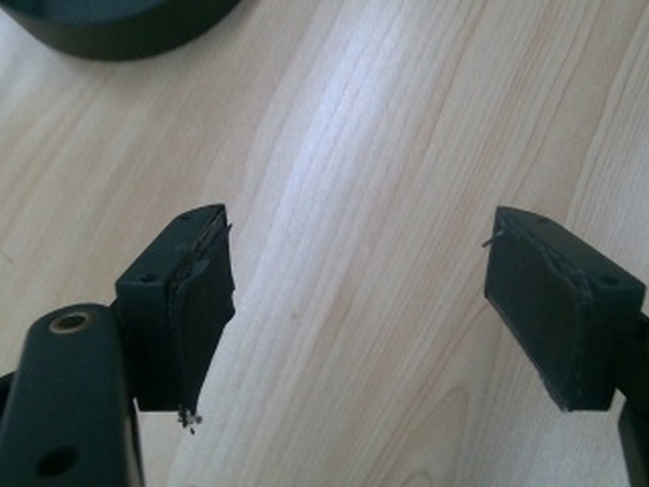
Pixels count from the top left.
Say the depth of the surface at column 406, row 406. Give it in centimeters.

Around 18.3 centimeters.

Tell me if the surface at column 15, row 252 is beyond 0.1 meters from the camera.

Yes.

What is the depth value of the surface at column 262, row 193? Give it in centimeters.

Around 20.2 centimeters.

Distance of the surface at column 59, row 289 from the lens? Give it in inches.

Around 8.0 inches.

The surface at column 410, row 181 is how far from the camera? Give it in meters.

Around 0.197 meters.

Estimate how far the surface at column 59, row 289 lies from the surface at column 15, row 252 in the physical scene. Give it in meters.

Around 0.030 meters.

